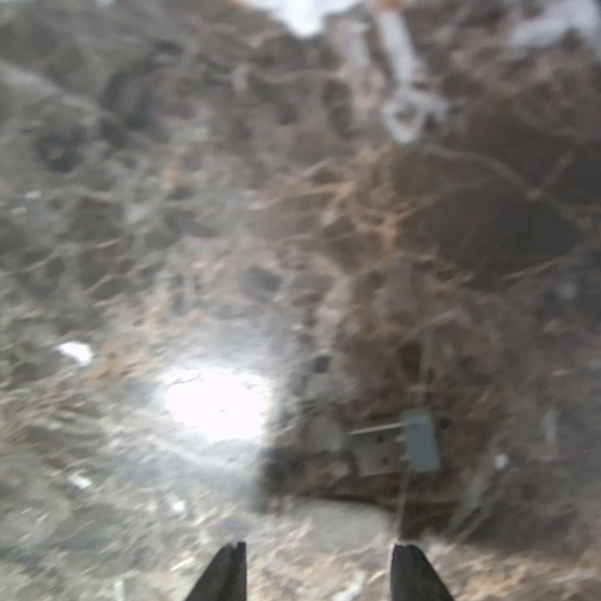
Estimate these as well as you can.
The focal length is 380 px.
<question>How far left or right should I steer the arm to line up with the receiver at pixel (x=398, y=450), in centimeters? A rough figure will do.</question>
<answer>right by 2 centimeters</answer>
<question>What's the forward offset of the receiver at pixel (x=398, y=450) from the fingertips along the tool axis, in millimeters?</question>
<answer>approximately 11 millimeters</answer>
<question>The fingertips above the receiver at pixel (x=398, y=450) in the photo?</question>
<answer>no</answer>
